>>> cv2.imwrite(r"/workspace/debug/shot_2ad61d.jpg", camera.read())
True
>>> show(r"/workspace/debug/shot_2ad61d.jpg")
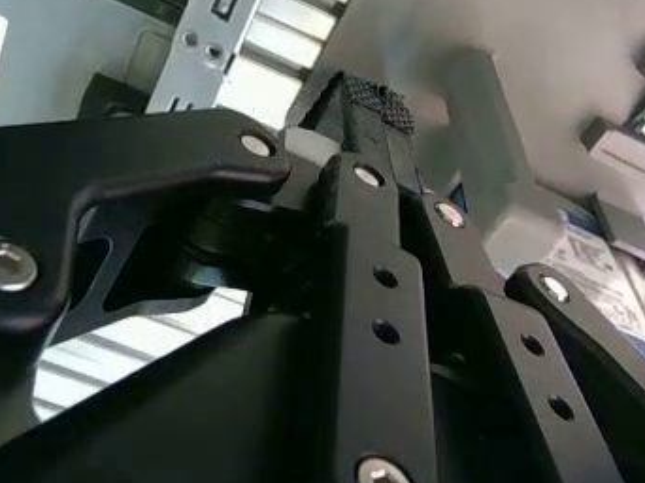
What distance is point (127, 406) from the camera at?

0.07 m

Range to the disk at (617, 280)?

0.36 m

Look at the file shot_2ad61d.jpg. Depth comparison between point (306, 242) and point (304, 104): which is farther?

Point (304, 104)

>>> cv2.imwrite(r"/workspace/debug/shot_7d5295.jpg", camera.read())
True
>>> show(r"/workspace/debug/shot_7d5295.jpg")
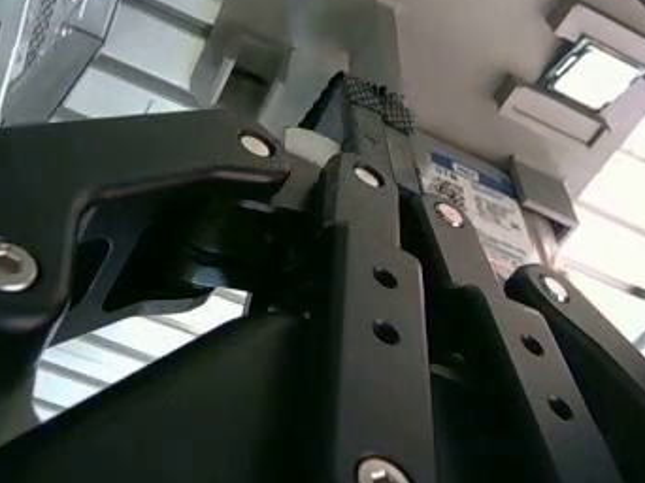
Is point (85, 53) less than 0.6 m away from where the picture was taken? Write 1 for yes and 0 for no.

1

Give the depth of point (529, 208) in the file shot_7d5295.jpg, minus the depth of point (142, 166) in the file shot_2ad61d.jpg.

0.28 m

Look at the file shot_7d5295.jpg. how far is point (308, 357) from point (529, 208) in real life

0.31 m

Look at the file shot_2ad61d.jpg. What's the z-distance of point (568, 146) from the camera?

0.39 m

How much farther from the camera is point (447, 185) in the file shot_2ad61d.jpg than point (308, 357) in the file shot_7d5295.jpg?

0.28 m

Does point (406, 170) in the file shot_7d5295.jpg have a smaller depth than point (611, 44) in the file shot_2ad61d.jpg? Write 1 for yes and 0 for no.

1

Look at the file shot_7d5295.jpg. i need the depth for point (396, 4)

0.35 m

